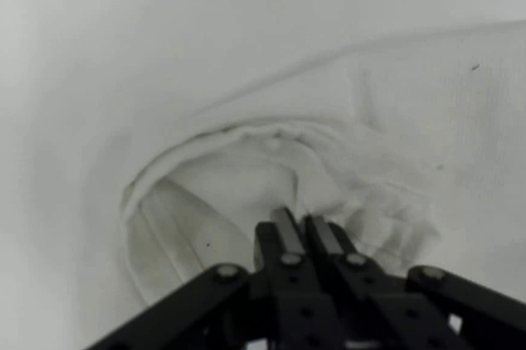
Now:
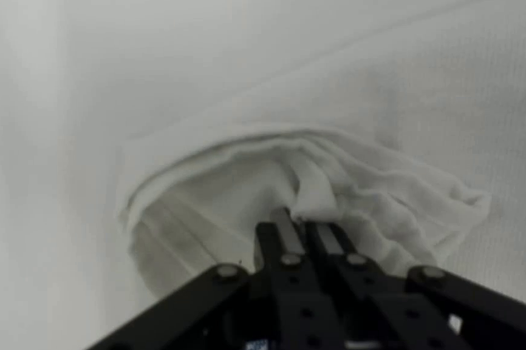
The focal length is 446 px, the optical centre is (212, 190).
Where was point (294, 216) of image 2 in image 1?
moved
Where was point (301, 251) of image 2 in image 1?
on the gripper
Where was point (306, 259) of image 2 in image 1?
on the gripper
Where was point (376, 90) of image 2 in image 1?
out of view
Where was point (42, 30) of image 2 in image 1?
out of view
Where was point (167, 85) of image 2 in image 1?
out of view
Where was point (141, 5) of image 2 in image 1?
out of view
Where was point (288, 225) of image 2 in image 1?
on the gripper
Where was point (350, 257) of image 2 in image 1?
on the gripper
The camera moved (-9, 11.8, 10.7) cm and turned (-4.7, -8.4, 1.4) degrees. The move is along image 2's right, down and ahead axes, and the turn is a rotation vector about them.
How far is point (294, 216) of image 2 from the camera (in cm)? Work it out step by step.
In image 1: it moved, so can't triangulate
Depth by eye: about 17.3 cm
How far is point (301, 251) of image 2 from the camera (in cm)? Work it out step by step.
In image 1: it moves with the camera, so can't triangulate
Depth by eye: about 13.7 cm
